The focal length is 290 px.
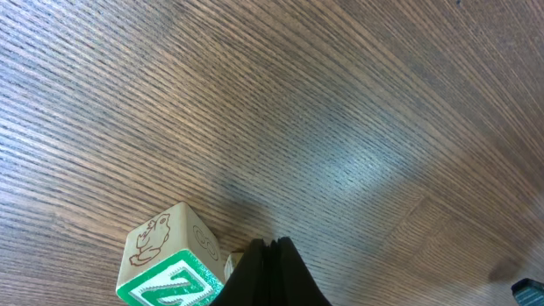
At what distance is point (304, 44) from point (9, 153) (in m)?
0.12

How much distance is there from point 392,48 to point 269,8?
5.9cm

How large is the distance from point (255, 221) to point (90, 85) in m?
0.09

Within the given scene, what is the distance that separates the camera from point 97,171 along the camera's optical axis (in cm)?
11.1

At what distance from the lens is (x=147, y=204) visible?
12.3 cm

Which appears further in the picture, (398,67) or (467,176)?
(467,176)

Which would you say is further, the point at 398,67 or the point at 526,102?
the point at 526,102

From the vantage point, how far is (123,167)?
11.3 cm

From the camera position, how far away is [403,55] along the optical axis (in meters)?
0.13

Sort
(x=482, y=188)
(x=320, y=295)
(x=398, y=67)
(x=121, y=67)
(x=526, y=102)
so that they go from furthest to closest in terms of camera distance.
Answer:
(x=482, y=188) > (x=526, y=102) > (x=398, y=67) > (x=121, y=67) > (x=320, y=295)

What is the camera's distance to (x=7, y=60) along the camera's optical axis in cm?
8.9

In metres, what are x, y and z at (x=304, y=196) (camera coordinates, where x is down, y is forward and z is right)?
(0.022, 0.146, 0.017)

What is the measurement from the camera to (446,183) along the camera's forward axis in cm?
17.5

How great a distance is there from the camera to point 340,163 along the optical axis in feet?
0.47

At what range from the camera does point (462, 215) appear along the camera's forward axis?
19.3 cm

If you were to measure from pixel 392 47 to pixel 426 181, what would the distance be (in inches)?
3.37

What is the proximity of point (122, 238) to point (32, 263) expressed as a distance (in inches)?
1.41

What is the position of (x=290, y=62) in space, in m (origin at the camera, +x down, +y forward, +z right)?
(-0.037, 0.115, 0.008)

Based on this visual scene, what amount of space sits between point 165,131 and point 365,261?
148 mm

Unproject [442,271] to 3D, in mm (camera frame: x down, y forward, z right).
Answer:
(91, 216, 131)

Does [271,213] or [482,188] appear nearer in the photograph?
[271,213]

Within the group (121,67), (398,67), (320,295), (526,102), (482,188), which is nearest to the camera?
(320,295)

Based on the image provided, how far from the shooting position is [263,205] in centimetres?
14.1
